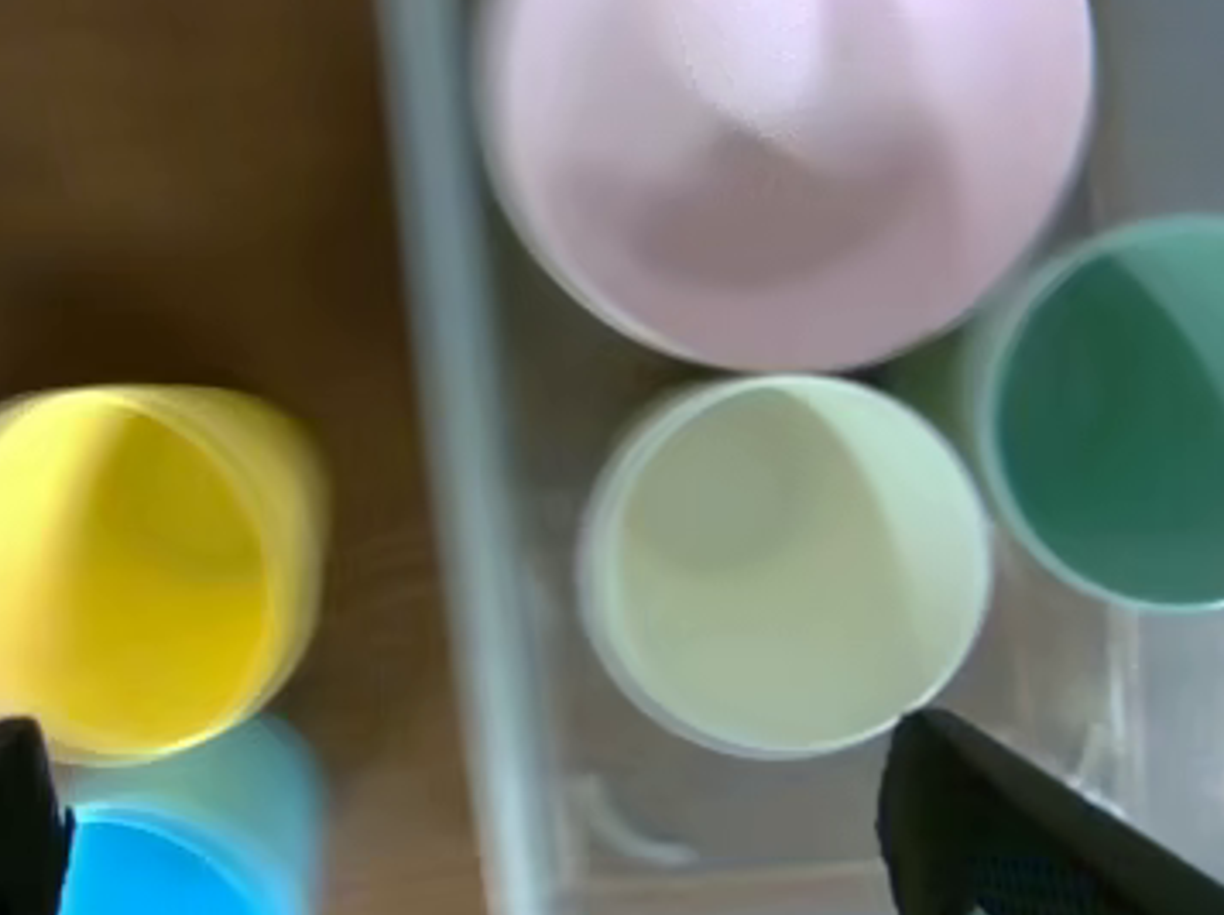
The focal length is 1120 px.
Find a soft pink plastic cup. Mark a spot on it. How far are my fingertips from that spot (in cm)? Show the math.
Where the fingertips would meet: at (473, 774), depth ≈ 9.5 cm
Soft pink plastic cup: at (780, 83), depth ≈ 27.0 cm
Forward = object depth − fingertip depth = 27.0 − 9.5 = 17.5 cm
Right of the fingertips ≈ 7.3 cm
Down from the fingertips ≈ -10.6 cm
Straight-line distance = √(forward² + right² + down²) = √(17.5² + 7.3² + (-10.6)²) = 21.7 cm
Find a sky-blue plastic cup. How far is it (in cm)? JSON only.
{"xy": [193, 858], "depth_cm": 23.4}
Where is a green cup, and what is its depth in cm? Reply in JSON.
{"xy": [1160, 392], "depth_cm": 24.4}
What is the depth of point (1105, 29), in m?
0.28
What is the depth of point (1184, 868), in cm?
6.6
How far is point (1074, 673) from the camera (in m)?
0.31
